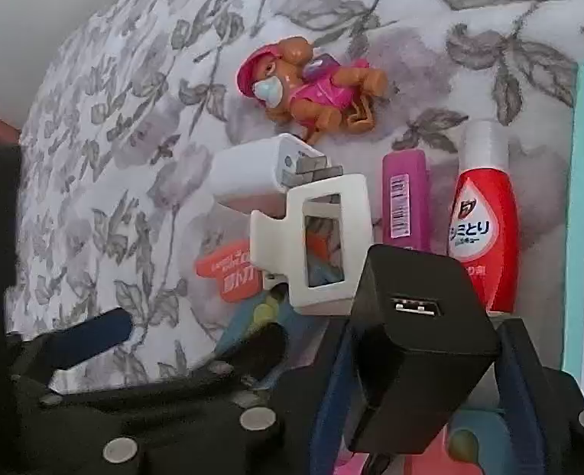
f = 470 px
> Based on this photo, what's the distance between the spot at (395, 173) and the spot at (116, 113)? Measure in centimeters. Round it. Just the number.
35
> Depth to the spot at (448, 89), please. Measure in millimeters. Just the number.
194
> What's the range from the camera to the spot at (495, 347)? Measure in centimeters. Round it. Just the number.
10
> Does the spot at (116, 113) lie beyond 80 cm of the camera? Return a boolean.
false
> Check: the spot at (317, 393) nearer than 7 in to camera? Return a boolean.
true
